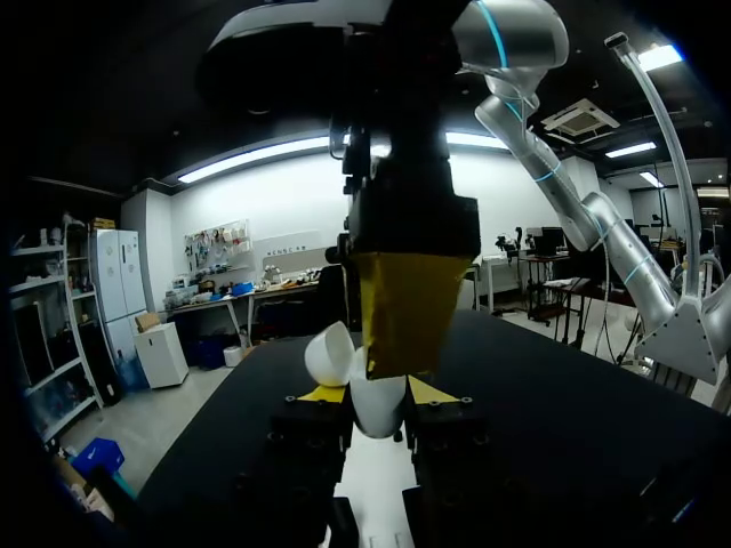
Operator: How far off is the case at <374, 411> from whoever took this picture?
Robot: The depth is 0.09 metres.
Operator: How far off is pixel <298, 195> from whoever took this picture?
Robot: The depth is 2.90 metres.
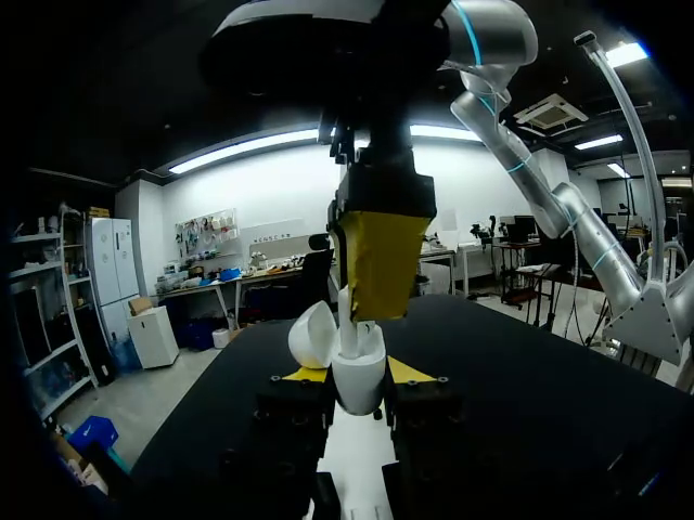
Operator: How far off is pixel <251, 210> from whoever took this picture?
Robot: The depth is 2.86 metres.
Operator: How far off is pixel <509, 362> from whoever took this picture?
Robot: The depth is 0.29 metres.
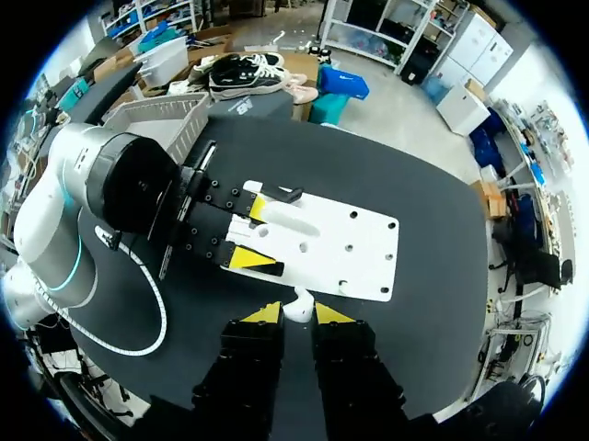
Operator: How far off is pixel <414, 195> from whoever took this picture?
Robot: The depth is 0.38 metres.
Operator: How far off is the grey basket at <157, 120> from whoever took this picture?
Robot: The depth is 0.37 metres.
